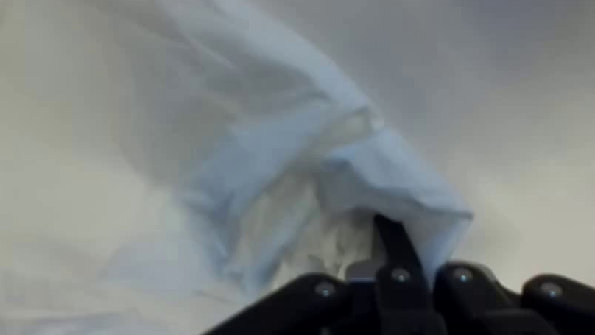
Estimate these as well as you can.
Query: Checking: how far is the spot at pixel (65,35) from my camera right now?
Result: 11.3 centimeters
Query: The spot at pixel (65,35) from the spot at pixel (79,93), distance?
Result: 1.3 centimeters
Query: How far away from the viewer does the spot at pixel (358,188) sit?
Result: 15.4 centimeters
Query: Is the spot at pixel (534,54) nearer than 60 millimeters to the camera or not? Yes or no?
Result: No
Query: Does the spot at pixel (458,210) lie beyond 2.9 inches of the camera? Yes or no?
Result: Yes
